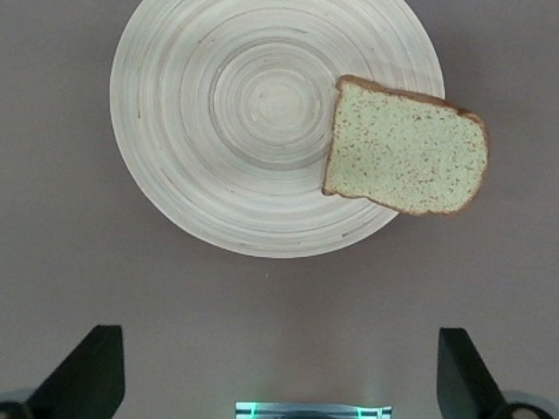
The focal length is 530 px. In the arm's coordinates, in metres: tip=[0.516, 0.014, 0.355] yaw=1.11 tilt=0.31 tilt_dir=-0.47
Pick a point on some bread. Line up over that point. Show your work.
Bread: pixel (409, 151)
Going straight down, the gripper lands at: (306, 54)
Error right in the picture ≈ 0.092 m
Error up in the picture ≈ -0.079 m
Picture right, in the arm's axes = (cos(yaw), sin(yaw)) = (cos(1.11), sin(1.11)) = (0.445, 0.896)
Picture up, in the arm's axes = (-sin(yaw), cos(yaw)) = (-0.896, 0.445)
Move = error right × picture right + error up × picture up = 0.092 × (0.445, 0.896) + (-0.079) × (-0.896, 0.445) = (0.112, 0.047) m
Goal = tip + move = (0.516, 0.014) + (0.112, 0.047) = (0.628, 0.061) m
Length of the move = √(0.112² + 0.047²) = 0.121 m
Lined up already (within 0.02 m)? 0.121 ≥ 0.02, so no
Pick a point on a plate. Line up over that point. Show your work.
Plate: pixel (238, 105)
Going straight down, the gripper lands at: (306, 54)
Error right in the picture ≈ -0.065 m
Error up in the picture ≈ -0.047 m
Picture right, in the arm's axes = (cos(yaw), sin(yaw)) = (cos(1.11), sin(1.11)) = (0.445, 0.896)
Picture up, in the arm's axes = (-sin(yaw), cos(yaw)) = (-0.896, 0.445)
Move = error right × picture right + error up × picture up = -0.065 × (0.445, 0.896) + (-0.047) × (-0.896, 0.445) = (0.013, -0.079) m
Goal = tip + move = (0.516, 0.014) + (0.013, -0.079) = (0.529, -0.065) m
Length of the move = √(0.013² + (-0.079)²) = 0.080 m
Lined up already (within 0.02 m)? 0.080 ≥ 0.02, so no
